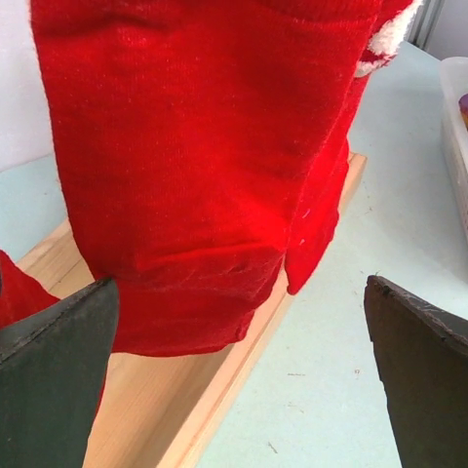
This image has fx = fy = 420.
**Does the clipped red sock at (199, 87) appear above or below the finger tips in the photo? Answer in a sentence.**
The clipped red sock at (199, 87) appears above the finger tips in the photo.

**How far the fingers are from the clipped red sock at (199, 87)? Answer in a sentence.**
From the end effector fingertips to the clipped red sock at (199, 87) it is 0.073 meters.

